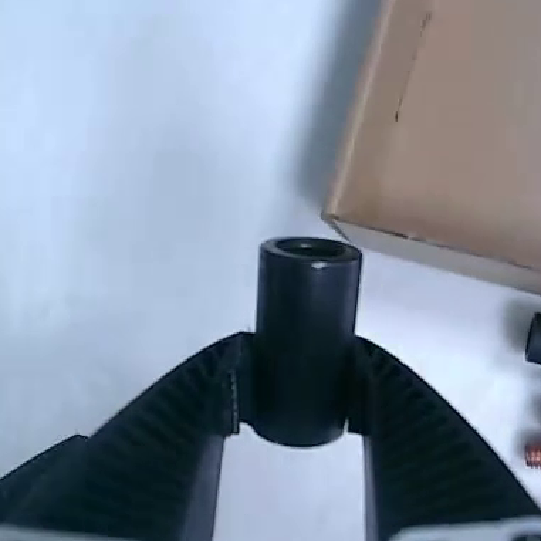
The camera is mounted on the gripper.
est. length of the black sleeve: 42 mm
estimated width of the black sleeve: 19 mm
est. distance the cardboard box located at column 483, row 257 to the black sleeve located at column 310, row 307: 91 mm
